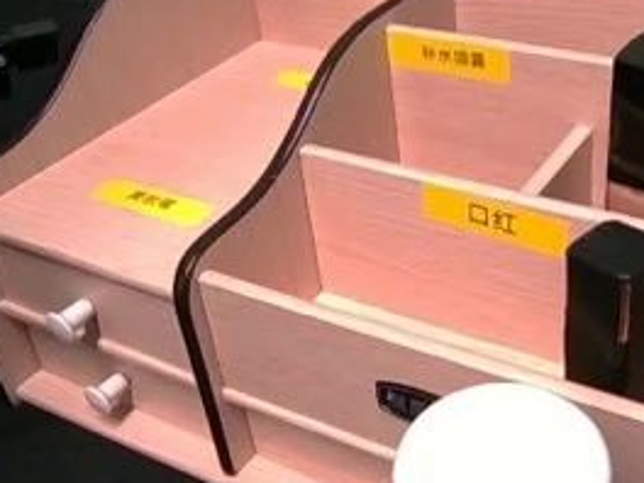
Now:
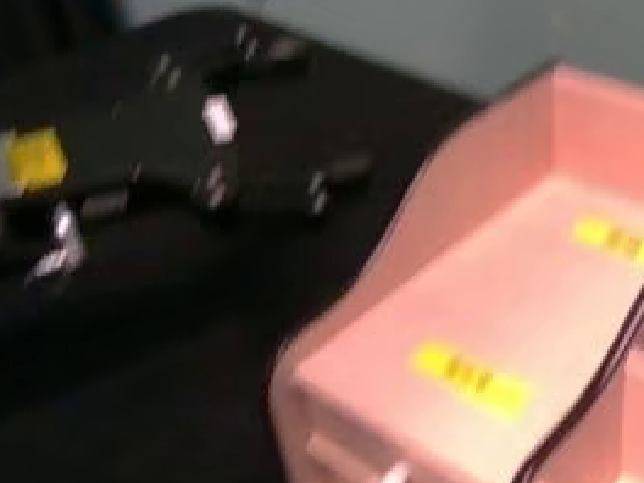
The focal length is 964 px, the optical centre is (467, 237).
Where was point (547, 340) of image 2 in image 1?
[239, 164]
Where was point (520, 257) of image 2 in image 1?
[220, 104]
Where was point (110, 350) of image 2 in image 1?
out of view
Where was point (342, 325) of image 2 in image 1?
[22, 173]
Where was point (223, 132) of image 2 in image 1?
out of view
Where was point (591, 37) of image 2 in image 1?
out of view
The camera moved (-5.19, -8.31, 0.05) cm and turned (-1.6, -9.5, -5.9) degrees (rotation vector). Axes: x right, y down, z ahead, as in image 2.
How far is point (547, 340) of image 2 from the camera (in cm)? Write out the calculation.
Same point in image 1: (239, 164)
Lens distortion: small
Corrected for the turn = (239, 164) rotated by (1.6, 9.5, 5.9) degrees = (412, 124)
Shift in y = 124 - 340 = -216 px
Pixels from centre = 124 - 237 = -113 px
Depth = (focal length * move down - pixels from centre * move ahead) / shift = (964 * (-8.31) - (-113) * 0.05) / (-216) = (-8010.84 - (-5.65)) / (-216) = -8005.19 / (-216) = 37.1 cm
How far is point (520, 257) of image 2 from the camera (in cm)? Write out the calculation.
Same point in image 1: (220, 104)
Lens distortion: small
Corrected for the turn = (220, 104) rotated by (1.6, 9.5, 5.9) degrees = (400, 64)
Shift in y = 64 - 257 = -193 px
Pixels from centre = 64 - 237 = -173 px
Depth = (focal length * move down - pixels from centre * move ahead) / shift = (964 * (-8.31) - (-173) * 0.05) / (-193) = (-8010.84 - (-8.65)) / (-193) = -8002.19 / (-193) = 41.5 cm
